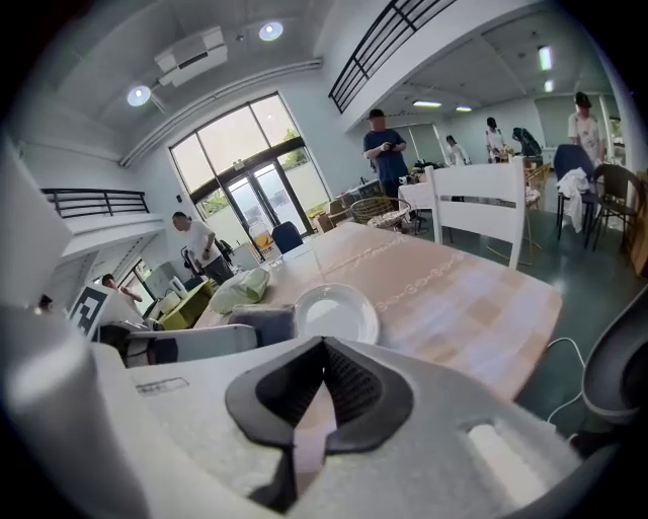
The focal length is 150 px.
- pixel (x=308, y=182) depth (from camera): 3.87 m
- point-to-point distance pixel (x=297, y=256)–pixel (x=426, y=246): 0.41 m
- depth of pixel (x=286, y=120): 3.25 m
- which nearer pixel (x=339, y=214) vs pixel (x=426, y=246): Pixel (x=426, y=246)
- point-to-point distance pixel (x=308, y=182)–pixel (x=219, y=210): 2.50 m
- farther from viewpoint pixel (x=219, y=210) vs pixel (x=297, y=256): Pixel (x=219, y=210)
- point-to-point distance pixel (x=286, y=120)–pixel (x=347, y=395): 5.13 m
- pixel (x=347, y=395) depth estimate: 0.07 m
